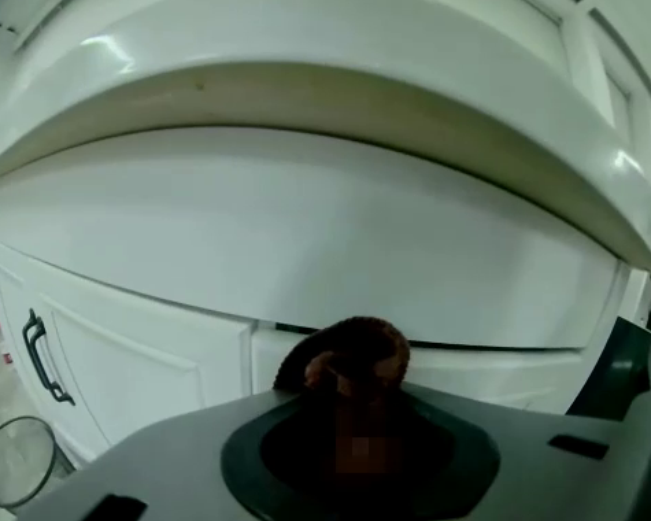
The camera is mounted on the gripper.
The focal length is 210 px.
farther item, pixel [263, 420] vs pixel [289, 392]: pixel [289, 392]
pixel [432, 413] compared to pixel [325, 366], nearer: pixel [432, 413]
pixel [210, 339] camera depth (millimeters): 93
